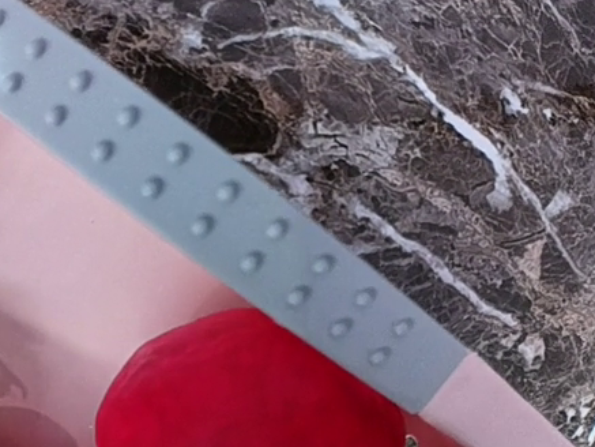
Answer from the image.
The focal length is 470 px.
So how far away from us is point [4, 143] in this picture?
4.4 inches
Guess how far point [89, 218] is from the lens.
4.7 inches
At what distance from the camera does point [66, 202] appear?
4.6 inches
